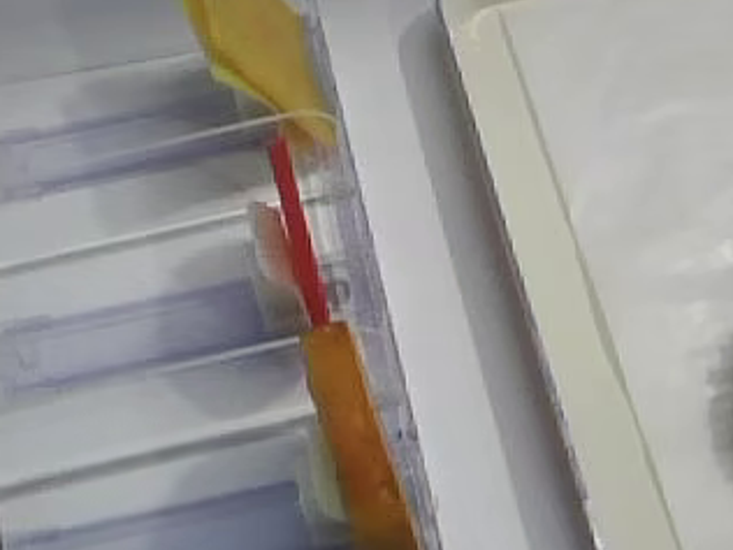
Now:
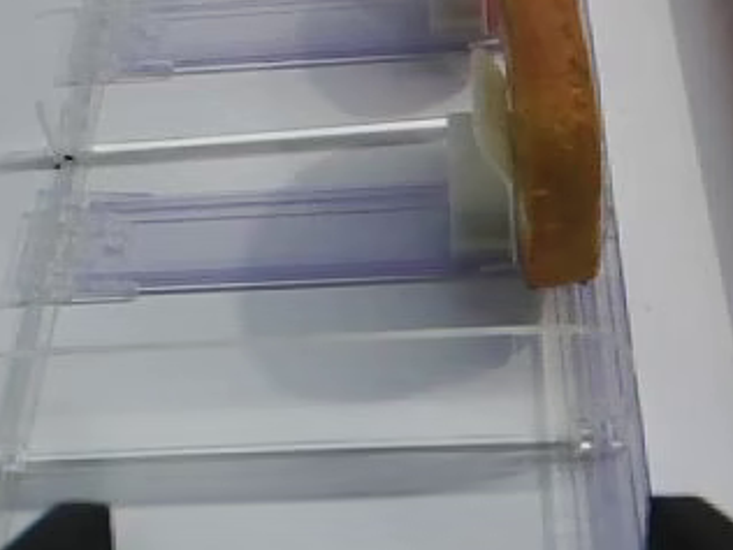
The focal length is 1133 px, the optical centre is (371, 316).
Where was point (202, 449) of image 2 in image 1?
out of view
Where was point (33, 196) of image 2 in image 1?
out of view
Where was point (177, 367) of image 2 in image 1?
out of view
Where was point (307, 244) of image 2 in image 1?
[196, 549]
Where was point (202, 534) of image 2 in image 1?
out of view
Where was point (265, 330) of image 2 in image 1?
out of view
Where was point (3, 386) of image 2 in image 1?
out of view
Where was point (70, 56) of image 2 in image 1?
out of view
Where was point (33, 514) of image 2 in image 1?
out of view
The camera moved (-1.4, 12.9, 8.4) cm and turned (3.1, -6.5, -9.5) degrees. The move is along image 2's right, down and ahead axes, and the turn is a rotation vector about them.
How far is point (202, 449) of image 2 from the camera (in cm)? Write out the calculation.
Same point in image 1: out of view, so can't triangulate
Estimated depth ≈ 32.0 cm
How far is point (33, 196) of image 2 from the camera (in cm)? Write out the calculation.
Same point in image 1: out of view, so can't triangulate
Estimated depth ≈ 38.2 cm
